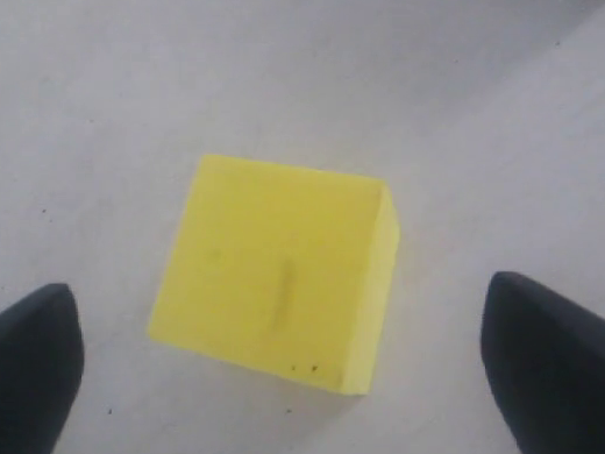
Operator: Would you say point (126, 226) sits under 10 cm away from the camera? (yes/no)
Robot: no
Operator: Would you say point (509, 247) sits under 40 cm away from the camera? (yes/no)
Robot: yes
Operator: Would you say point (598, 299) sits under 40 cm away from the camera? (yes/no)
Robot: yes
